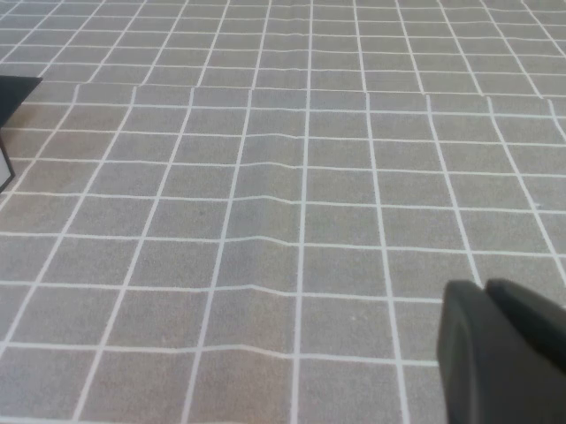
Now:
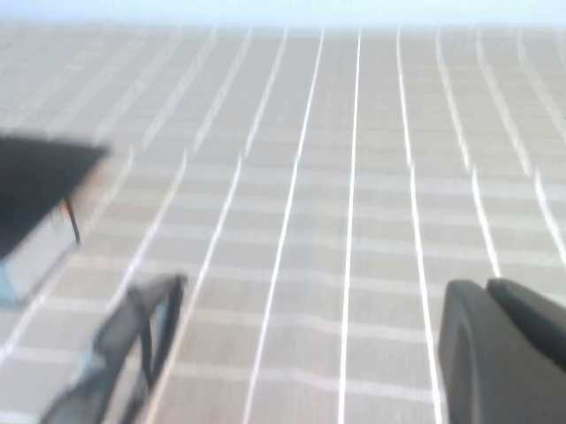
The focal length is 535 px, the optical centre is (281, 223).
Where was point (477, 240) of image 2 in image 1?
[430, 158]
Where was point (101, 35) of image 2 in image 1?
out of view
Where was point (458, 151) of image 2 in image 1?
[413, 74]
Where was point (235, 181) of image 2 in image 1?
[188, 110]
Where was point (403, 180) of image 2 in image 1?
[359, 104]
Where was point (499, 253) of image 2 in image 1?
[451, 170]
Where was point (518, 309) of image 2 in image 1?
on the gripper
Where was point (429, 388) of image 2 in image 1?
[383, 295]
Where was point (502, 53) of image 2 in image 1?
out of view
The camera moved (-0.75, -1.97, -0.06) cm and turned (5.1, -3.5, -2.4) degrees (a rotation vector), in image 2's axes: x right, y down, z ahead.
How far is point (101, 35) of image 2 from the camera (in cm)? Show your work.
In image 1: out of view, so can't triangulate
Depth ≈ 74.3 cm
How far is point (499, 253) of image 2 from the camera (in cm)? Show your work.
In image 1: (451, 170)
Lens distortion: small
With the camera's turn undone = (451, 170) rotated by (-5.1, 3.5, 2.4) degrees = (488, 225)
Shift in y = 225 - 253 = -28 px
Pixels from centre = 225 - 223 = 2 px
Depth = (focal length × move down - pixels from centre × move ahead) / shift = (535 × (-1.97) - 2 × (-0.06)) / (-28) = (-1053.95 - (-0.12)) / (-28) = -1053.83 / (-28) = 37.6 cm
